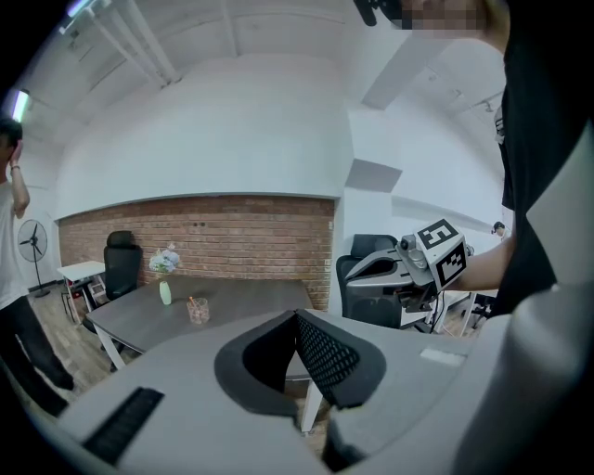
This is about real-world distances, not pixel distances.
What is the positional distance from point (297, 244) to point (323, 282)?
0.40m

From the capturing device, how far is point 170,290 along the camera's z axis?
2.310 ft

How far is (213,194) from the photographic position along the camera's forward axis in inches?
36.79

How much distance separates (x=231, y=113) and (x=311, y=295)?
166.1cm

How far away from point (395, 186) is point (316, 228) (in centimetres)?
75.9

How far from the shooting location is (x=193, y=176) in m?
0.85

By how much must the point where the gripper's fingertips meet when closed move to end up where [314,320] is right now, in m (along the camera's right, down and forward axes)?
(0.003, 0.002, -0.024)

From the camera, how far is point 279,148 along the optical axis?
35.88 inches

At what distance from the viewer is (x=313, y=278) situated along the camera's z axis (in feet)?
3.75

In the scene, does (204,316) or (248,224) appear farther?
(248,224)

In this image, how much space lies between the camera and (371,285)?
0.19 m

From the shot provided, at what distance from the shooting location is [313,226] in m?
1.12

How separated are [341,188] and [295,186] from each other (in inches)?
12.99

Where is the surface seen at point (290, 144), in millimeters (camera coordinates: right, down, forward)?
(-46, -690, 918)

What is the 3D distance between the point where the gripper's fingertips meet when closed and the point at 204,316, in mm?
658

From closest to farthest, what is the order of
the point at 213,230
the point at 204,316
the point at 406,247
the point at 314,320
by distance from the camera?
the point at 314,320
the point at 406,247
the point at 204,316
the point at 213,230

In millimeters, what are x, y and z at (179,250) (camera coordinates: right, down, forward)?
(-1014, 105, 999)

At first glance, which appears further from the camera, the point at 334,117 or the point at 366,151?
the point at 334,117

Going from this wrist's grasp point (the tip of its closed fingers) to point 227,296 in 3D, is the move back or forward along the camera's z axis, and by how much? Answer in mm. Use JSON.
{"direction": "forward", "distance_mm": 667}

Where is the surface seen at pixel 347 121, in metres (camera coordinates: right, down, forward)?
(0.341, -0.787, 0.759)

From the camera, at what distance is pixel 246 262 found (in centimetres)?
107.2

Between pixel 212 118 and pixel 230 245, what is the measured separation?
1.07m

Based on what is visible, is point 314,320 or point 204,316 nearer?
point 314,320

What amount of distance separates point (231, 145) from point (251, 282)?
1049 millimetres

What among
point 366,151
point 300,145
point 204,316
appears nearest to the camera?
point 204,316

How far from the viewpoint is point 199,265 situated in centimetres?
102.8

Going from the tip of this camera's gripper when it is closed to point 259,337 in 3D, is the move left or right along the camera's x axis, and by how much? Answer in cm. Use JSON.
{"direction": "left", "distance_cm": 2.9}
